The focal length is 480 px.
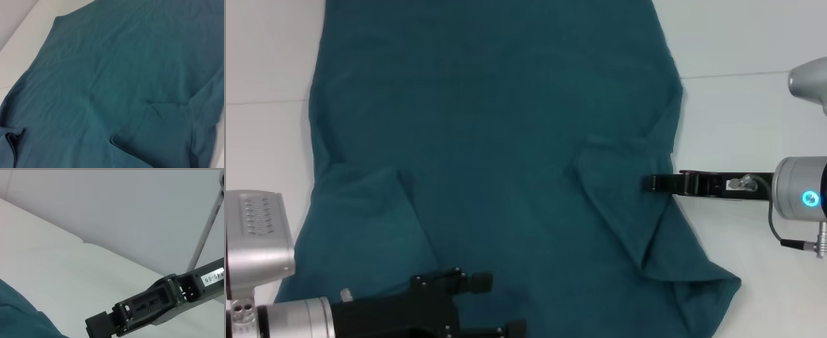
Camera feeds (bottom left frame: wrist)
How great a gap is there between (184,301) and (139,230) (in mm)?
434

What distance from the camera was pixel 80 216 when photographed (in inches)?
33.93

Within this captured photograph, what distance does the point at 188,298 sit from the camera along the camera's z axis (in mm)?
392

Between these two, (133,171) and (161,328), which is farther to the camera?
(133,171)

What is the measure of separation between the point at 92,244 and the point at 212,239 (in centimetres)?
21.0

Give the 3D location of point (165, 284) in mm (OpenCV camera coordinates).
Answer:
(44, 24, 391)

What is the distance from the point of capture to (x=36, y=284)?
566 mm

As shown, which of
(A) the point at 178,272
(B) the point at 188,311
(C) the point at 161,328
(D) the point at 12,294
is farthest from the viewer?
(A) the point at 178,272

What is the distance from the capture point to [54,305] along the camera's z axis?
1.719 feet

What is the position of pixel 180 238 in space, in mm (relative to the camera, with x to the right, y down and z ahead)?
(112, -26, 783)

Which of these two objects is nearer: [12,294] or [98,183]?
[12,294]

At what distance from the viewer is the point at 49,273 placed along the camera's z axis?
615 mm

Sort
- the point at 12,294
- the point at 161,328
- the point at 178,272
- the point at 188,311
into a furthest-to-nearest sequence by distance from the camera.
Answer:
the point at 178,272, the point at 188,311, the point at 161,328, the point at 12,294

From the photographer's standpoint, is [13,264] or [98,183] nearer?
[13,264]

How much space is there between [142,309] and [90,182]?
488 mm

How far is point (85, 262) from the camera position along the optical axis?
0.720 meters

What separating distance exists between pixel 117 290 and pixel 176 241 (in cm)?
18.7

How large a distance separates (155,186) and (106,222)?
108mm

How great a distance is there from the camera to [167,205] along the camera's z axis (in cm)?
78.5

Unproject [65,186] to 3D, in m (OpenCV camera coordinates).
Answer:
(-0.082, -0.119, 0.867)

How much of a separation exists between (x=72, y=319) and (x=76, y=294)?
0.079m

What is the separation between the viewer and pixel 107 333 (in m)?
0.397

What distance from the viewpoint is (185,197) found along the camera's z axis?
0.770m
